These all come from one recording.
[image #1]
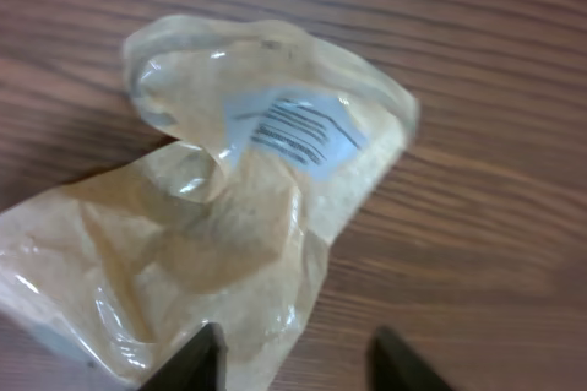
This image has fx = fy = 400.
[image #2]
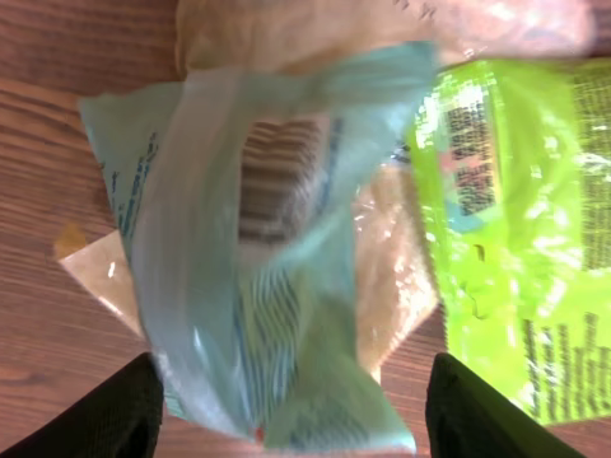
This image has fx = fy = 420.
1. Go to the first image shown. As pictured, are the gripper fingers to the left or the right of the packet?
Right
